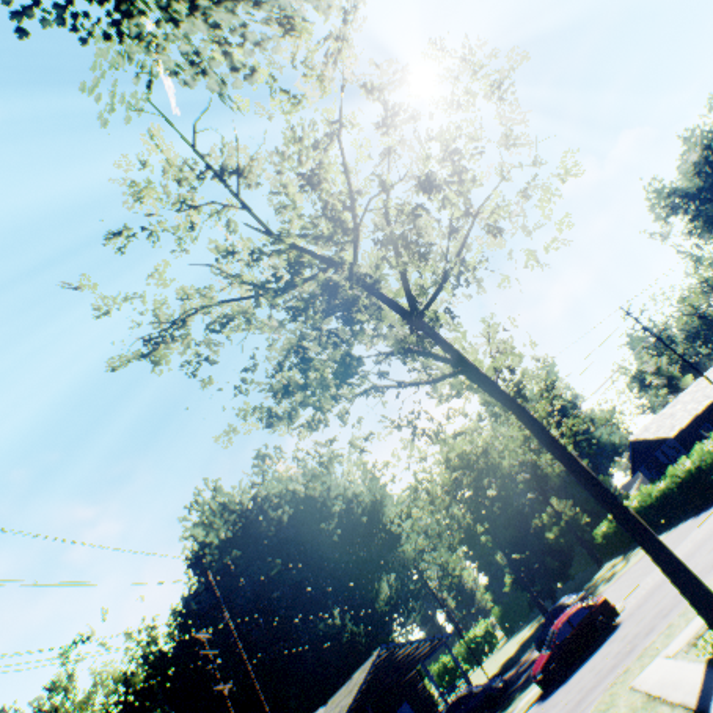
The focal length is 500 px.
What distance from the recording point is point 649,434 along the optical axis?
41905 millimetres

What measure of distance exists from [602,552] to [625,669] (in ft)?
167

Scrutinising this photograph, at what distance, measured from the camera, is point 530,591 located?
4554 centimetres

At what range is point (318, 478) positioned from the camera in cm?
1990

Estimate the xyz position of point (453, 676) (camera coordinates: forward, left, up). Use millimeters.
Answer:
(78926, -14915, -46492)

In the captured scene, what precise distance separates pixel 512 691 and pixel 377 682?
29.6 ft

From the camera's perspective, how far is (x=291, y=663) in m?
48.4

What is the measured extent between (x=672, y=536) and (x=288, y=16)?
1449 inches

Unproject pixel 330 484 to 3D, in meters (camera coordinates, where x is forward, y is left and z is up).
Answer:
(64.91, 2.72, -15.24)

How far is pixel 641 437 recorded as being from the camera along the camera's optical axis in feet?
140

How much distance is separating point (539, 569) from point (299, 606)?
1020 inches

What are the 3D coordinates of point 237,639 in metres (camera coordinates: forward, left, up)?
(22.36, 4.56, -11.19)

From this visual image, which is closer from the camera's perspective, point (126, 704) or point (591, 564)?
point (126, 704)

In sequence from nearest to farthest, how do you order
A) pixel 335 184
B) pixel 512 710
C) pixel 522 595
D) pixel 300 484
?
1. pixel 335 184
2. pixel 512 710
3. pixel 300 484
4. pixel 522 595

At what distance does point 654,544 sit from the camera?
1340cm

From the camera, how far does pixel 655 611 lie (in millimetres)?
19501

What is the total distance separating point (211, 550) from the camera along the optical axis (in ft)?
185

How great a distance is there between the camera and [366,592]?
5710 centimetres

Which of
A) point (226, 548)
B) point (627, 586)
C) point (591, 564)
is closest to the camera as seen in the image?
point (627, 586)

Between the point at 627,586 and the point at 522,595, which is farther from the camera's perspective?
the point at 522,595

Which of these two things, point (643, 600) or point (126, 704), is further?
point (126, 704)

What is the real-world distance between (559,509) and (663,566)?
175 ft

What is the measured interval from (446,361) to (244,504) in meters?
43.8
